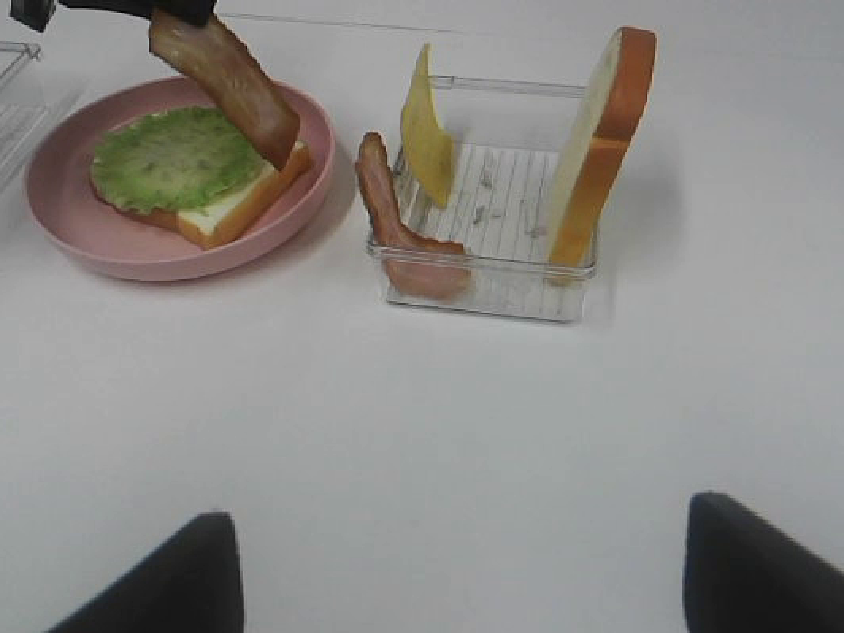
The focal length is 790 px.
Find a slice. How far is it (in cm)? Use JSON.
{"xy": [617, 88], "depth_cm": 41.1}
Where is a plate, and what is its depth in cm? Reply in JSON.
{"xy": [113, 245], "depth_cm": 51.6}
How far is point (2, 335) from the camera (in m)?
0.476
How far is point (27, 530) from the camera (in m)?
0.393
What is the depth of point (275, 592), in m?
0.370
